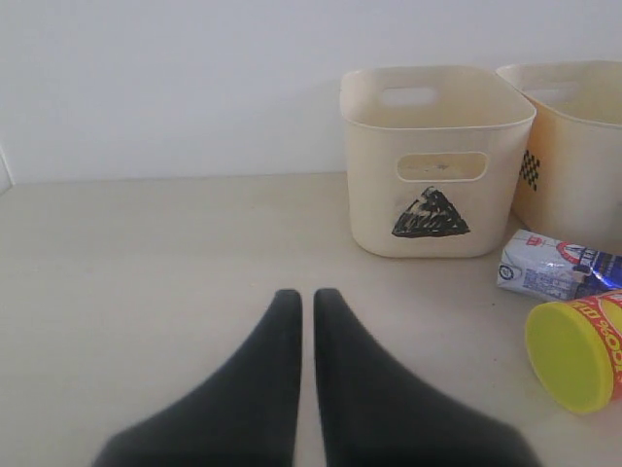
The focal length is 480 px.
Question: Determine whether pixel (293, 88) is located at a distance greater than 0.5 m from the camera. Yes or no?
Answer: yes

Question: Pixel (186, 304) is how far from the camera? Tell me briefly.
Answer: Pixel (186, 304) is at a depth of 0.431 m.

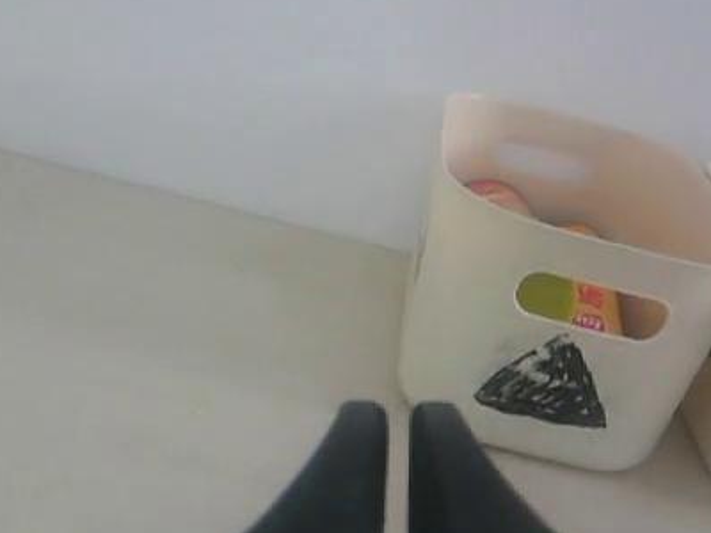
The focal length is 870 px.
Question: Determine whether pixel (313, 365) is located at a distance greater than 0.2 m from the camera. Yes or no?
Answer: yes

Question: Pixel (258, 164) is how far from the camera? Tell me briefly.
Answer: Pixel (258, 164) is at a depth of 0.664 m.

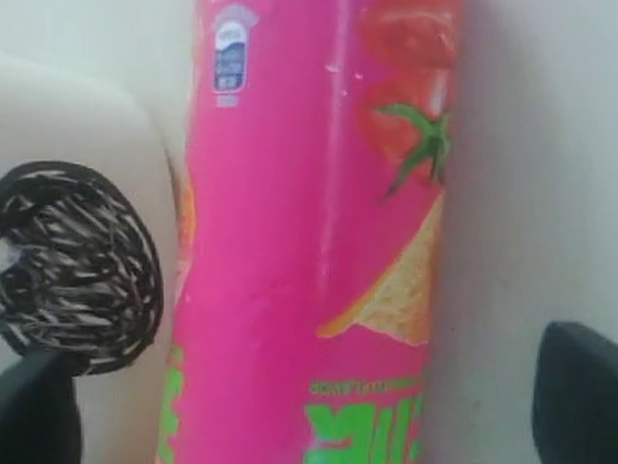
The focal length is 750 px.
Question: Determine whether pixel (127, 395) is located at a distance greater than 0.4 m from the camera. Yes or no?
Answer: no

Question: Pixel (158, 325) is how far from the camera? Tell me briefly.
Answer: Pixel (158, 325) is at a depth of 0.224 m.

